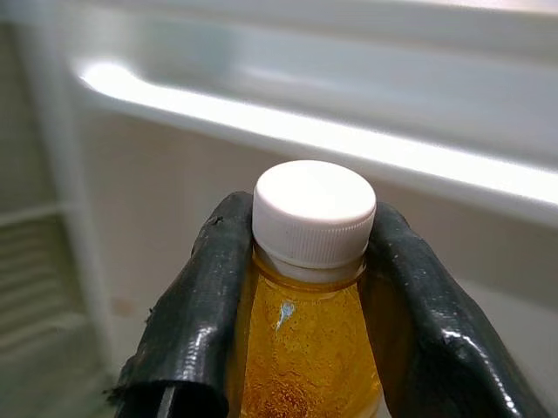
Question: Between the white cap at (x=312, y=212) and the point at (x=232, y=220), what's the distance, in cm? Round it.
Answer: My estimate is 2 cm.

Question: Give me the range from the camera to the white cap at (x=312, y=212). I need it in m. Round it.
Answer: The white cap at (x=312, y=212) sits about 0.07 m away.

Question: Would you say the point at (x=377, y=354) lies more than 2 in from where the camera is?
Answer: Yes.

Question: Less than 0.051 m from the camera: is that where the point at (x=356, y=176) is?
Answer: No.

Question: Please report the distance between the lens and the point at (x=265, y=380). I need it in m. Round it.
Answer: Estimated at 0.10 m.

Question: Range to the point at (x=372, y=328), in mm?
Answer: Estimated at 78 mm.

